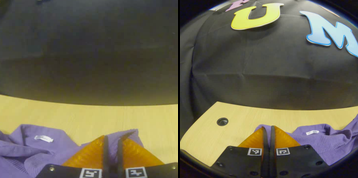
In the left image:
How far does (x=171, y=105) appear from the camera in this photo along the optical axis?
0.291 meters

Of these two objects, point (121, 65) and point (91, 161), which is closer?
point (91, 161)

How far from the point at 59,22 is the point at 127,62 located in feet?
0.625

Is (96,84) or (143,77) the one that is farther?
(96,84)

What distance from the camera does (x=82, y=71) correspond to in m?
0.313

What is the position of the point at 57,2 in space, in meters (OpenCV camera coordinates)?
(-0.087, -0.223, 0.229)

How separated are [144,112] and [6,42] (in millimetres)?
506

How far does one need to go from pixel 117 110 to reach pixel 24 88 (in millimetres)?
335

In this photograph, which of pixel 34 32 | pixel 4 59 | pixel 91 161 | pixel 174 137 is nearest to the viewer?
pixel 91 161

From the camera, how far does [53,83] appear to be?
0.369 meters

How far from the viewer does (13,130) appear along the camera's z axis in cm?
31.5

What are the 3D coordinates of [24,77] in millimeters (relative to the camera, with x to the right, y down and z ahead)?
(-221, -37, 401)

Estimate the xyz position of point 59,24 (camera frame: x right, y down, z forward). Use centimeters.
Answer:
(-7.5, -16.4, 25.9)

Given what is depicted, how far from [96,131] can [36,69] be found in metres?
0.259

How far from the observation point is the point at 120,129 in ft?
0.896

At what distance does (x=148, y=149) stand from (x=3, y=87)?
1.994 feet

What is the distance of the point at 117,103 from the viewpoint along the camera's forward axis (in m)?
0.344

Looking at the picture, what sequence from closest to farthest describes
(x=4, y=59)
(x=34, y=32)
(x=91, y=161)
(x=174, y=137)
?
(x=91, y=161), (x=174, y=137), (x=34, y=32), (x=4, y=59)

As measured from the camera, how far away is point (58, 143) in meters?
0.266

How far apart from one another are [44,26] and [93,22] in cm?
13.0

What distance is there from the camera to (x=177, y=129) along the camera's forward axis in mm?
228

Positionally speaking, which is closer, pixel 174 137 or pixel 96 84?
pixel 174 137

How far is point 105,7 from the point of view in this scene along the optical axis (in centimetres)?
20.4
